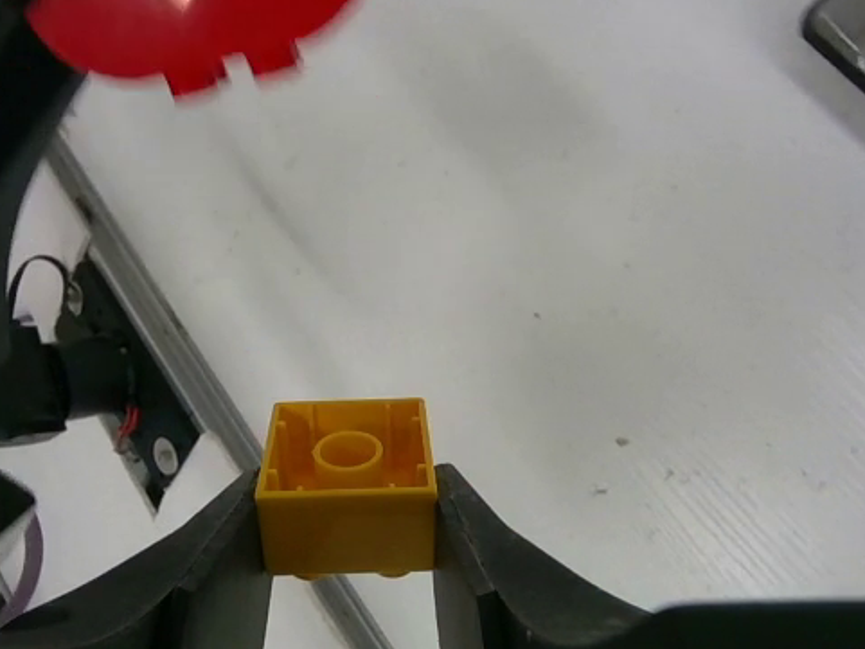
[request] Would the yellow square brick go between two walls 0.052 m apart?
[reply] yep
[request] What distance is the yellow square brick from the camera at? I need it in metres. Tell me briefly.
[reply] Seen from the camera, the yellow square brick lies at a depth of 0.136 m.
